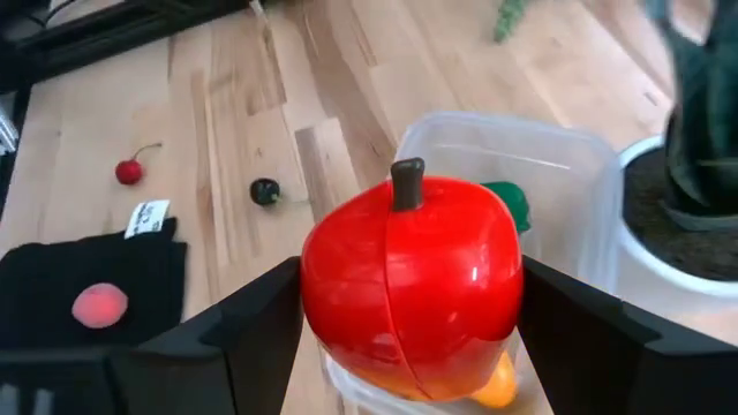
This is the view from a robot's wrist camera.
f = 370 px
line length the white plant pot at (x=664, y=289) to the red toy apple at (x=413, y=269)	0.185 metres
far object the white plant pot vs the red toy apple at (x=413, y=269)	the white plant pot
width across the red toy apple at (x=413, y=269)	0.054 metres
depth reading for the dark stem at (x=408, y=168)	0.086 metres
